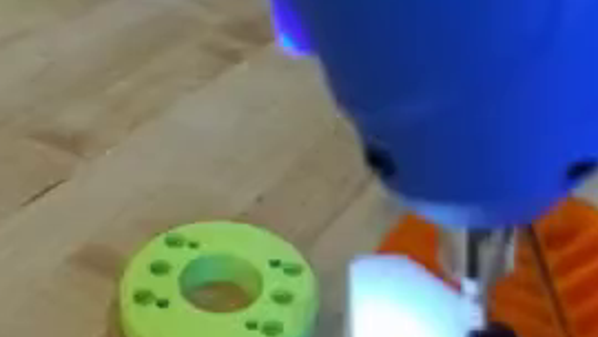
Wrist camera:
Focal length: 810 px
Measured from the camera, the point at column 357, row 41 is 111 millimetres away.
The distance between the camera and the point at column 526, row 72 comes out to 106 millimetres.
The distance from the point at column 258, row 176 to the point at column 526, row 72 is 363 millimetres.
